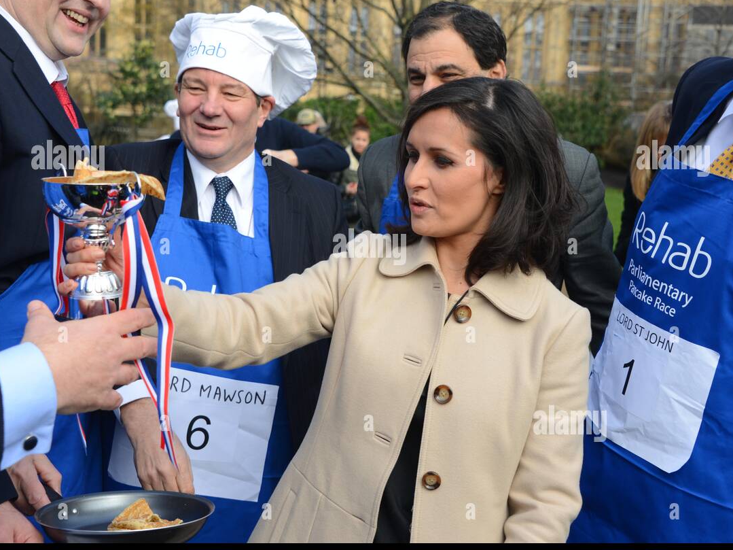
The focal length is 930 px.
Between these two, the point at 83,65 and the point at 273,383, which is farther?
the point at 83,65

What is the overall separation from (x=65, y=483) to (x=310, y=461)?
841mm

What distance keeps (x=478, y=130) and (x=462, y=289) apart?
41cm

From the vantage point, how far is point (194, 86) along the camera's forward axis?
320 centimetres

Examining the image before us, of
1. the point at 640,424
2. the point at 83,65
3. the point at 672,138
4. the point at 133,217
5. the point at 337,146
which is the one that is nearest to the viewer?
the point at 133,217

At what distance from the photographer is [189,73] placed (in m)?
3.22

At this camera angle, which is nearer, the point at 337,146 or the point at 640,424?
the point at 640,424

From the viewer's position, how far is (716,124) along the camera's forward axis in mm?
2692

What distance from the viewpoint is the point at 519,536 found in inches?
85.6

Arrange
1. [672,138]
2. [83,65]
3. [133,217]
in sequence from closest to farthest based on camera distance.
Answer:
[133,217] < [672,138] < [83,65]

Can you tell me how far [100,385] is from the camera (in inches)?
75.0

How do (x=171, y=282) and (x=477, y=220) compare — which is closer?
(x=477, y=220)

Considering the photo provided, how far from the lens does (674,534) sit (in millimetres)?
2442

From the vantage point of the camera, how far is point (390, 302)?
2.39m

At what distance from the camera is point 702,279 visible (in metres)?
2.39

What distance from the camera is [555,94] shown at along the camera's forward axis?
27033 mm

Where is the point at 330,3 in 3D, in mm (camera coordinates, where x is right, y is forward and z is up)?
(-709, 18428, 5338)

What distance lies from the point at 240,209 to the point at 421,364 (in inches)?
45.3

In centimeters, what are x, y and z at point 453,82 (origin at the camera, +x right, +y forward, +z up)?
(23, 245, 50)

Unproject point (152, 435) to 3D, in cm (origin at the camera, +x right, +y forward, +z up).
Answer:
(-60, 263, -45)

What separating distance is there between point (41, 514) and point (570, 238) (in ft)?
5.89

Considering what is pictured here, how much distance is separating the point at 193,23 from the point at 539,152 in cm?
150

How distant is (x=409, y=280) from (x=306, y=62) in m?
1.37
